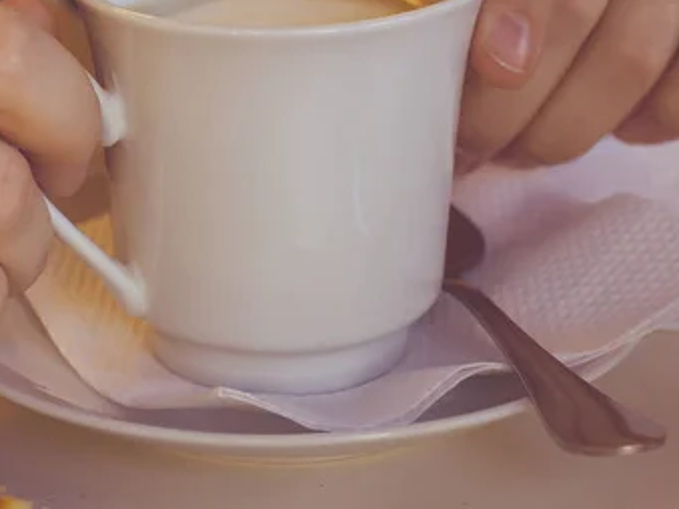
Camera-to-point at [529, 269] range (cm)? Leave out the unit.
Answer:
46.6
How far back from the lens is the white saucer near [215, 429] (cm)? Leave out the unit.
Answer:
41.7
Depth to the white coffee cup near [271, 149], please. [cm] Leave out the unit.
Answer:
40.5
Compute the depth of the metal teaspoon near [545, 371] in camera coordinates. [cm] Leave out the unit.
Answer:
41.0
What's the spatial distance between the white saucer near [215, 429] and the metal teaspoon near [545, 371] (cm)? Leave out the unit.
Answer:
6.6
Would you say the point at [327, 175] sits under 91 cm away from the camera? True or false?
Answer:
true
